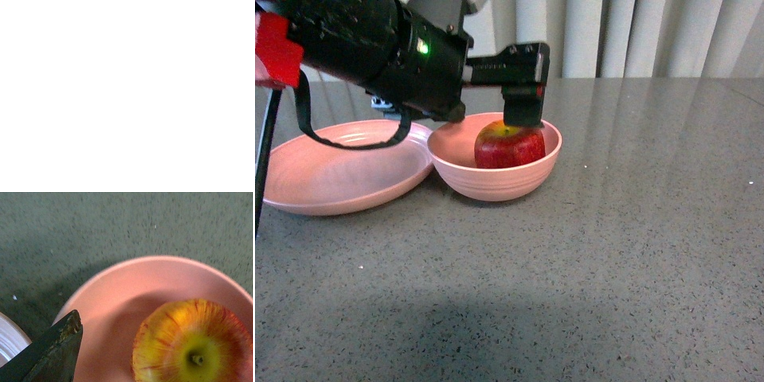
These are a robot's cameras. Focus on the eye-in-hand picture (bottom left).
Give me the fingertip distance to the apple at x=195, y=349. In cm, please. Number only.
Answer: 2.7
Give me the fingertip distance to the bowl at x=111, y=302. In cm, please. Number only.
Answer: 5.8
